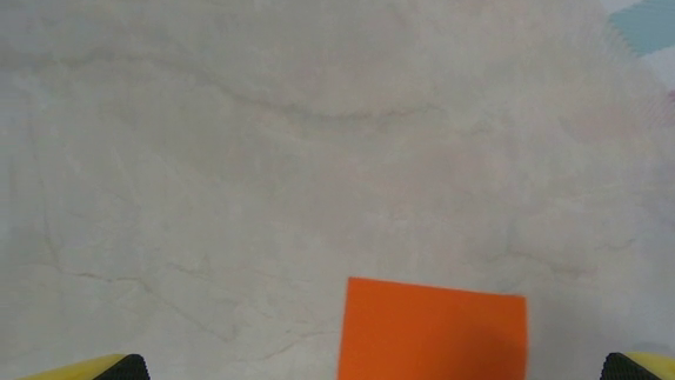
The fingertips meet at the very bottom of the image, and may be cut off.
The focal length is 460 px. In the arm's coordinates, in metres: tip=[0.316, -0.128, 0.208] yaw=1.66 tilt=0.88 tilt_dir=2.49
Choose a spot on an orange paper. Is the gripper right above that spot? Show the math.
Orange paper: pixel (432, 372)
Spot straight below the gripper: (145, 315)
Gap right in the image ≈ 0.203 m
Gap up in the image ≈ -0.053 m
Image right, in the arm's axes = (cos(yaw), sin(yaw)) = (cos(1.66), sin(1.66)) = (-0.089, 0.996)
Image up, in the arm's axes = (-sin(yaw), cos(yaw)) = (-0.996, -0.089)
Move = gap right × image right + gap up × image up = 0.203 × (-0.089, 0.996) + (-0.053) × (-0.996, -0.089) = (0.035, 0.207) m
Target = tip + move = (0.316, -0.128) + (0.035, 0.207) = (0.351, 0.079) m
Length of the move = √(0.035² + 0.207²) = 0.210 m
Lined up (within 0.02 m)? 0.210 ≥ 0.02, so no
